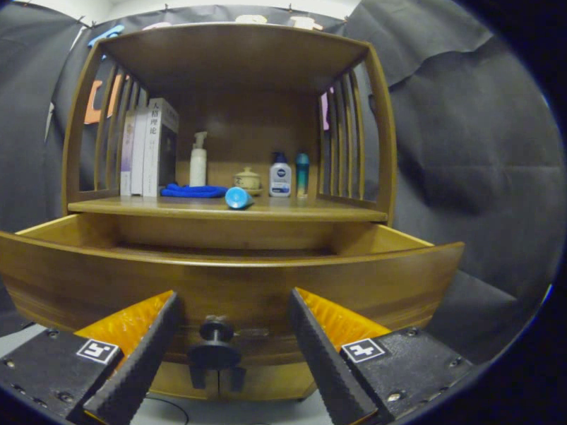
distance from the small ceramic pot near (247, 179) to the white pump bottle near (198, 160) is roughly 14.8cm
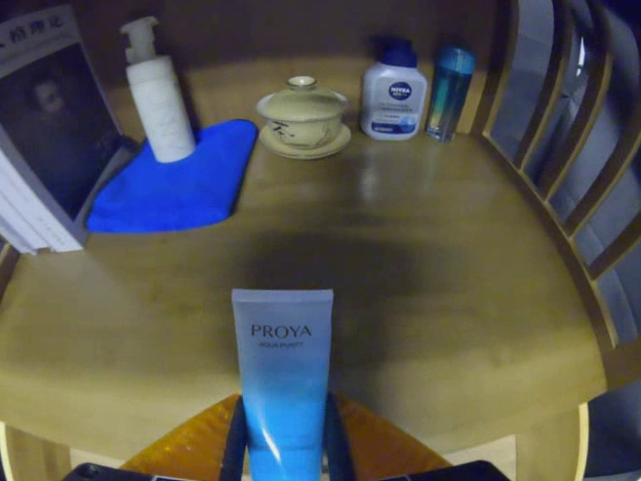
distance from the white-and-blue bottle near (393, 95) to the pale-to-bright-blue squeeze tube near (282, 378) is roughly 29.0cm
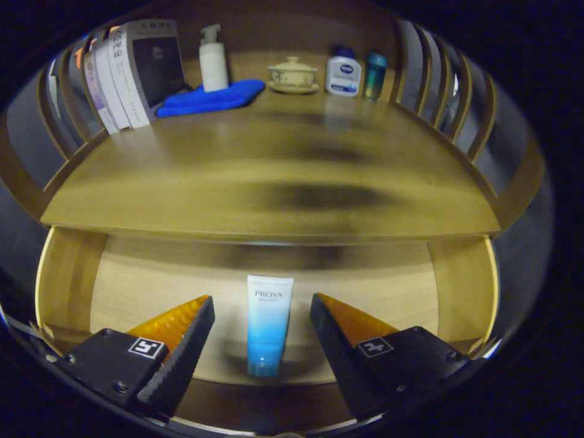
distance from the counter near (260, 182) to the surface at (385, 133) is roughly 17.6cm
